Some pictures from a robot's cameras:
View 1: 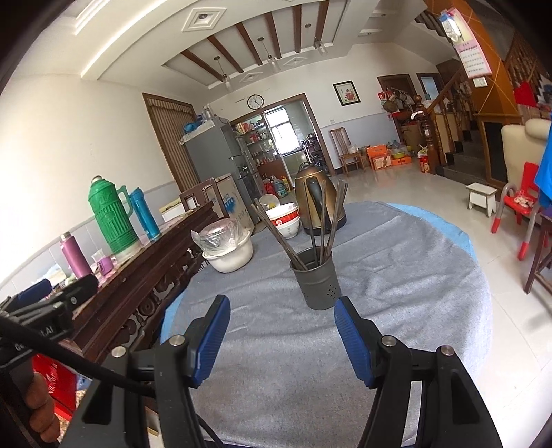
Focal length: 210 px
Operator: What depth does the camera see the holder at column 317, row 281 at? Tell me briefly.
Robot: The camera is 1.2 ft from the holder at column 317, row 281.
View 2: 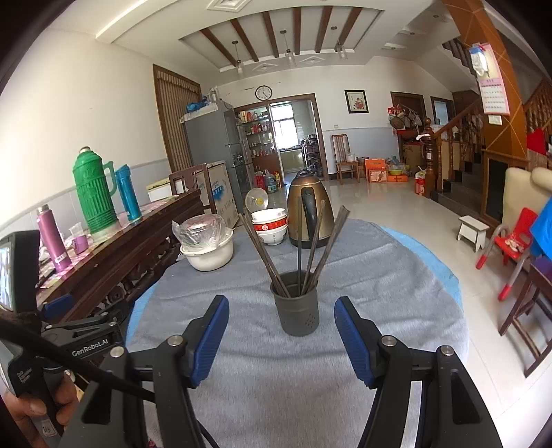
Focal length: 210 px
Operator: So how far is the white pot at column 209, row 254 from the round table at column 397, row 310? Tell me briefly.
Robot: approx 1.7 ft
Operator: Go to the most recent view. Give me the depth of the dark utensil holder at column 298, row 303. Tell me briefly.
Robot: Maybe 1.1 ft.
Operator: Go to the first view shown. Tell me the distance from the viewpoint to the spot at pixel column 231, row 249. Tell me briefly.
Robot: Approximately 2.1 ft.
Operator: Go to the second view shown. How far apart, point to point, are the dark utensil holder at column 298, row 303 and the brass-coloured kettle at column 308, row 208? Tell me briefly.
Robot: approx 1.0 ft
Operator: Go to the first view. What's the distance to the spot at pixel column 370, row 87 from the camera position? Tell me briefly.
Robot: 11.5 ft, roughly.
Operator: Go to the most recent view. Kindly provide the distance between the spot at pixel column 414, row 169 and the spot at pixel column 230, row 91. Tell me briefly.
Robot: About 14.3 ft, straight-line.
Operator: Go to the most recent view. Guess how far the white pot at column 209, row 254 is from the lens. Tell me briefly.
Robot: It's roughly 2.0 ft from the lens.
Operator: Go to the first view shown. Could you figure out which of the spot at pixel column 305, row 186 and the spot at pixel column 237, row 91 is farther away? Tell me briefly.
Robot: The spot at pixel column 237, row 91 is the more distant one.
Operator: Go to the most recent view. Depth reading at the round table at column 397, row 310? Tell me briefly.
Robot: Depth: 1.2 ft.
